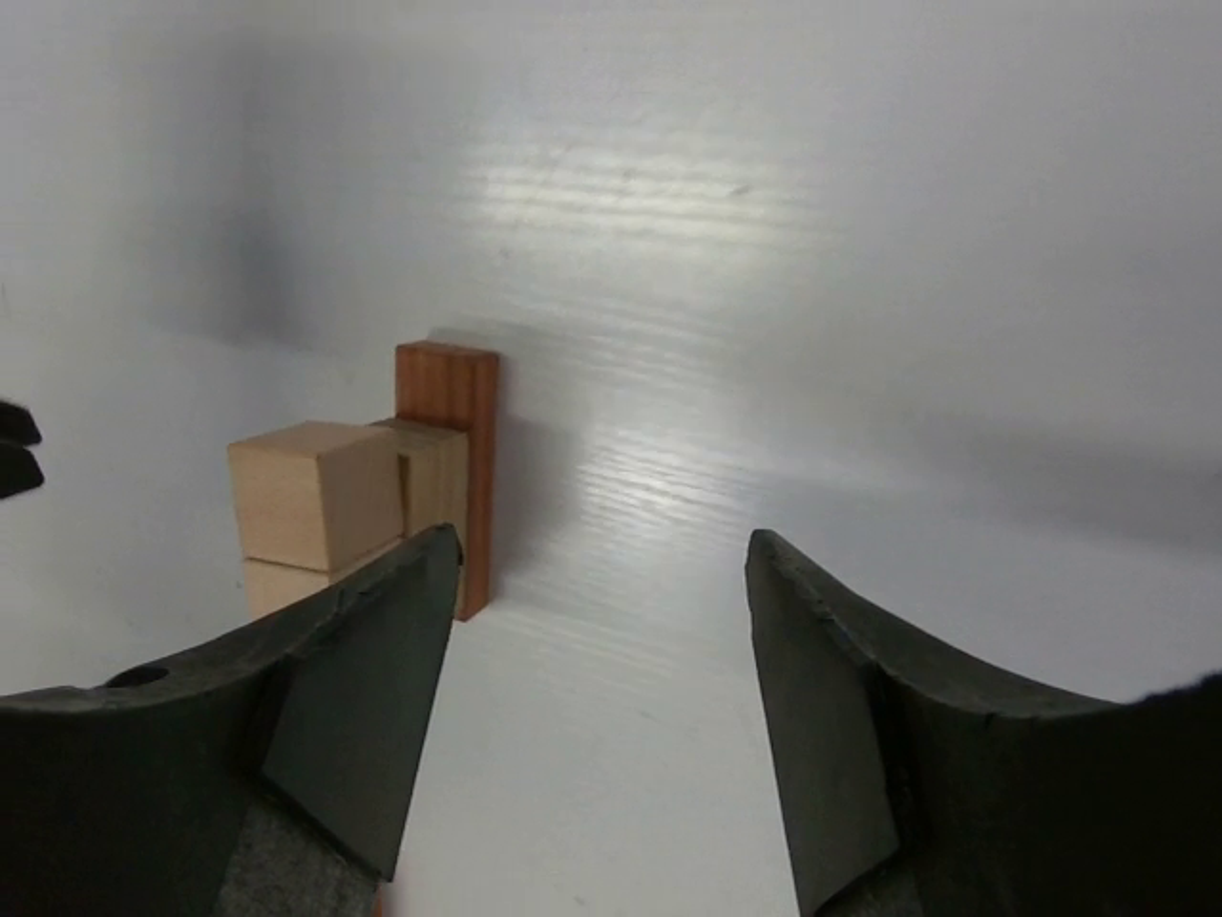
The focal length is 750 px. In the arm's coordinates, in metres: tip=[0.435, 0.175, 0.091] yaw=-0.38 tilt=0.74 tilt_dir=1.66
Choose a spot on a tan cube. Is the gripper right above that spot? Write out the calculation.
Tan cube: at (316, 486)
Going straight down, the gripper lands at: (711, 461)
Gap right in the image ≈ -0.074 m
Gap up in the image ≈ 0.005 m, ignoring height (the point only appears below the landing spot because of the viewpoint)
Image right, in the arm's axes = (cos(yaw), sin(yaw)) = (cos(-0.38), sin(-0.38)) = (0.929, -0.371)
Image up, in the arm's axes = (-sin(yaw), cos(yaw)) = (0.371, 0.929)
Move = gap right × image right + gap up × image up = -0.074 × (0.929, -0.371) + 0.005 × (0.371, 0.929) = (-0.067, 0.032) m
New position = tip + move = (0.435, 0.175) + (-0.067, 0.032) = (0.368, 0.207) m
Distance to move = √((-0.067)² + 0.032²) = 0.074 m
Lined up (within 0.02 m)? 0.074 ≥ 0.02, so no
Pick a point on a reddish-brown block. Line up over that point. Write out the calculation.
Reddish-brown block: at (447, 383)
Going straight down, the gripper lands at: (711, 461)
Gap right in the image ≈ -0.079 m
Gap up in the image ≈ 0.021 m
Image right, in the arm's axes = (cos(yaw), sin(yaw)) = (cos(-0.38), sin(-0.38)) = (0.929, -0.371)
Image up, in the arm's axes = (-sin(yaw), cos(yaw)) = (0.371, 0.929)
Move = gap right × image right + gap up × image up = -0.079 × (0.929, -0.371) + 0.021 × (0.371, 0.929) = (-0.066, 0.049) m
New position = tip + move = (0.435, 0.175) + (-0.066, 0.049) = (0.369, 0.224) m
Distance to move = √((-0.066)² + 0.049²) = 0.082 m
Lined up already (within 0.02 m)? 0.082 ≥ 0.02, so no
